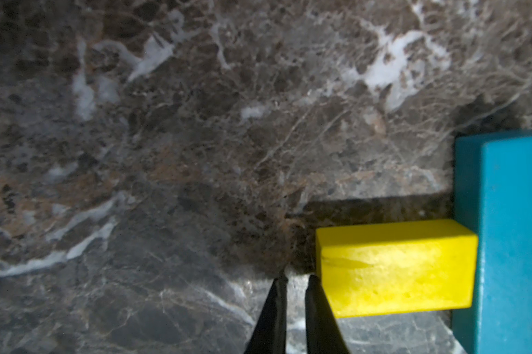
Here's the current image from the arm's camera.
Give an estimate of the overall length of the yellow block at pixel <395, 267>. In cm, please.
around 6.1 cm
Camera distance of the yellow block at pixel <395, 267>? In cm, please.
around 8.7 cm
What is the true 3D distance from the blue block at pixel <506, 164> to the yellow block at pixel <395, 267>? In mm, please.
around 53 mm
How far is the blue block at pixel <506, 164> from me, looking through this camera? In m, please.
around 0.082 m
